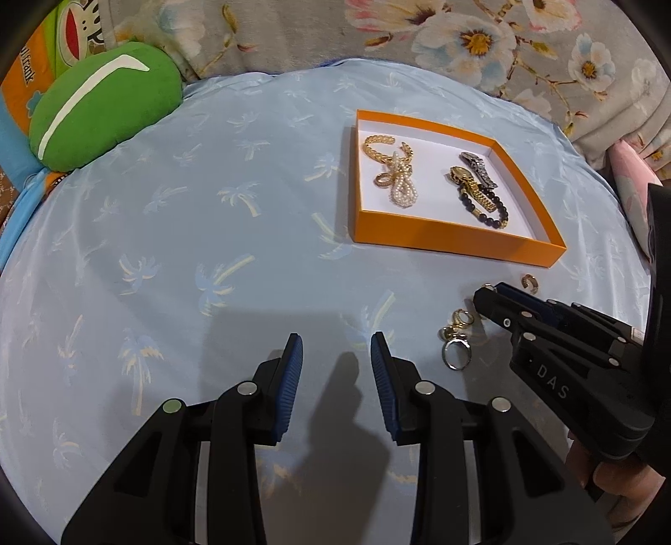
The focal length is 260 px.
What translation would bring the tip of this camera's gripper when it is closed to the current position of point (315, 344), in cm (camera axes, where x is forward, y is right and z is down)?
(1.3, -1.1, 0.7)

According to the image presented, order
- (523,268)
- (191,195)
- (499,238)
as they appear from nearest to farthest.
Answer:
(499,238), (523,268), (191,195)

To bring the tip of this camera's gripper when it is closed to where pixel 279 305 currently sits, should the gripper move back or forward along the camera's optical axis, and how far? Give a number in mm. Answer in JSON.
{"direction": "forward", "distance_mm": 26}

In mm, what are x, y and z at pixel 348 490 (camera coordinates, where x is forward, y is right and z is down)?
(97, 7, 112)

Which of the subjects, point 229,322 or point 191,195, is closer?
point 229,322

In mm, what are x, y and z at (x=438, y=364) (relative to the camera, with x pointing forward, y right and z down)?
(141, 62, 56)

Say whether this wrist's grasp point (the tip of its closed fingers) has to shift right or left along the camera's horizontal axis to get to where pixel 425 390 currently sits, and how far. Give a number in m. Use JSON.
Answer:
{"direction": "right", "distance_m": 0.030}

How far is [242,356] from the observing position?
135 mm

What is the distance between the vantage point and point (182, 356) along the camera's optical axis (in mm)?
130

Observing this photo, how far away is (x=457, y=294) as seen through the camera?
0.170m

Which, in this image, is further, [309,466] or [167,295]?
[167,295]

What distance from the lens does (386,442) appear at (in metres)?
0.114

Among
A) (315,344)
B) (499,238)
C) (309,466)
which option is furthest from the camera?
(499,238)

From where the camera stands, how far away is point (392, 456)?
10.9 centimetres

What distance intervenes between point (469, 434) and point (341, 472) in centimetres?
7.6

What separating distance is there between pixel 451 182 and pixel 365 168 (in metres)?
0.096

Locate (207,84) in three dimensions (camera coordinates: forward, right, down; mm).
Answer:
(375, -263, -386)

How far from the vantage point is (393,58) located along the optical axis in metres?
0.373

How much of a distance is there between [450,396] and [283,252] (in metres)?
0.143

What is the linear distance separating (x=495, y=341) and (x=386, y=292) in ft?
0.286

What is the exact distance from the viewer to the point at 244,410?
68 mm

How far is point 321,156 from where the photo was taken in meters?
0.257

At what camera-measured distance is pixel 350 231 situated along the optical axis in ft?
0.643

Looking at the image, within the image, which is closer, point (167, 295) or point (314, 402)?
point (314, 402)

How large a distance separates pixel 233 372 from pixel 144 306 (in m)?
0.085

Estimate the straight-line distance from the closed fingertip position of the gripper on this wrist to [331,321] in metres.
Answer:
0.023

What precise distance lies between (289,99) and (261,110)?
0.051 metres
